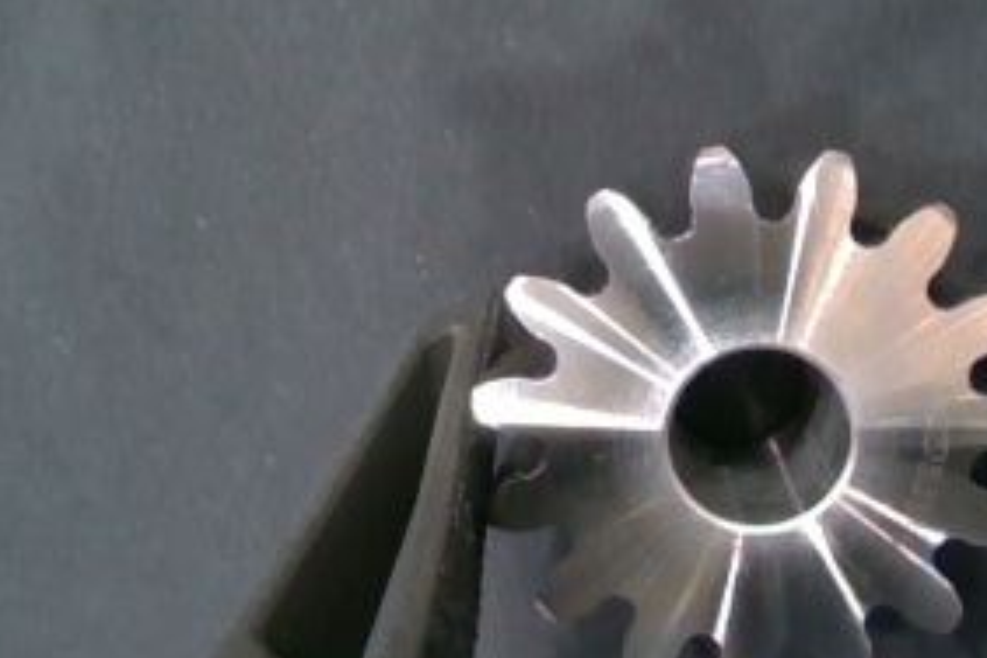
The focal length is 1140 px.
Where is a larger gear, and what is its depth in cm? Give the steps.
Pixel: (761, 421)
Edges: (703, 152), (807, 652)
Size in the image = sqrt((807 - 703)^2 + (652 - 152)^2) = 511 px
Real size: about 4.9 cm
Depth = focal length * real size / size in the image = 1140 * 4.9 / 511 = 10.9 cm
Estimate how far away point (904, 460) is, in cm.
10.3
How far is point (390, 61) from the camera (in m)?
0.130
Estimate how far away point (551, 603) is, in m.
0.106
